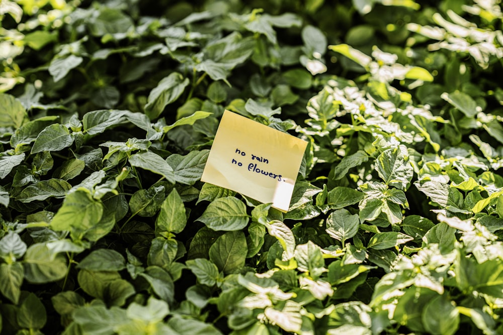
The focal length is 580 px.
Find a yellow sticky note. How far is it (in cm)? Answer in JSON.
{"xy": [254, 160], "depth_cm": 50.9}
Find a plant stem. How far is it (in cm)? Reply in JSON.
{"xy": [68, 270], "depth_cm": 44.7}
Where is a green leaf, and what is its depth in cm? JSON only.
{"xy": [44, 190], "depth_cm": 49.0}
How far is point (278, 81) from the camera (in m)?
0.65
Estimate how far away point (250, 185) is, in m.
0.50
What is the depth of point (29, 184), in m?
0.50
